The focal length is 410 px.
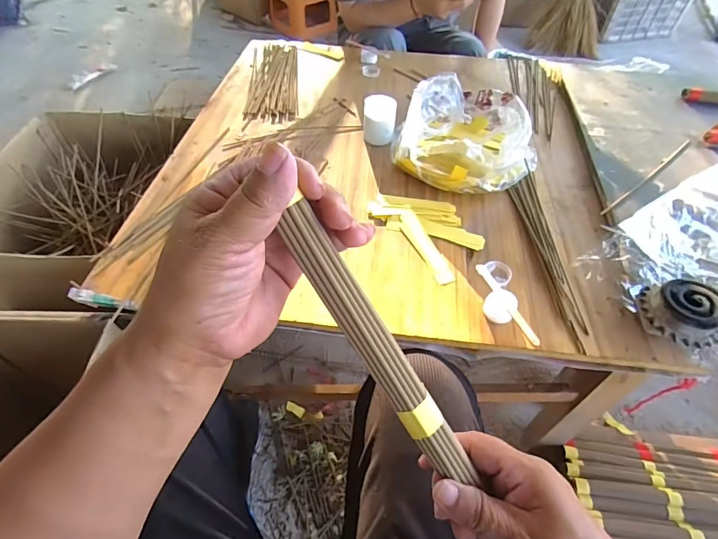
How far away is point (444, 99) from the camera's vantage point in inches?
28.54

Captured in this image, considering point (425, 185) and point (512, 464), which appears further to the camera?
point (425, 185)

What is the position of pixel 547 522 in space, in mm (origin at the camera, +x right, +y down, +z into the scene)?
(102, 137, 220)

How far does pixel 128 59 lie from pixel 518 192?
1.81 meters

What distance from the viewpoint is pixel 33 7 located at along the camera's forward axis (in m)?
1.95

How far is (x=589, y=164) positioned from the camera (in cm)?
69.0

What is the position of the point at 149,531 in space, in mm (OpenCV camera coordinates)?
(-182, 229, 355)

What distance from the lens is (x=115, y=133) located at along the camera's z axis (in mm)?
812

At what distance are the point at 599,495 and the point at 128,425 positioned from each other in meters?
0.77

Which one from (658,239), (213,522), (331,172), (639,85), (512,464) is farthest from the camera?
(639,85)

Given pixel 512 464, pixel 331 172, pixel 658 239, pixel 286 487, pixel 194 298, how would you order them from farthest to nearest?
pixel 286 487 → pixel 331 172 → pixel 658 239 → pixel 512 464 → pixel 194 298

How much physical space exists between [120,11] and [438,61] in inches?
73.81

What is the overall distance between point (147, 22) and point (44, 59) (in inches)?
19.69

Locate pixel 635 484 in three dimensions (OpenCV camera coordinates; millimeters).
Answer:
(480, 373, 706)

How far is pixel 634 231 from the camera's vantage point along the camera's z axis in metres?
0.56

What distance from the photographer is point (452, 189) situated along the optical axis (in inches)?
24.77

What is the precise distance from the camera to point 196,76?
5.673 ft

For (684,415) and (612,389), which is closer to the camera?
(612,389)

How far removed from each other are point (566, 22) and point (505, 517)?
2231mm

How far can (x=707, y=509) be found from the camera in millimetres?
677

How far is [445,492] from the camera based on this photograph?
237mm

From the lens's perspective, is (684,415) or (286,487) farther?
(684,415)

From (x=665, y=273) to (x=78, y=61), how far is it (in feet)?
6.97
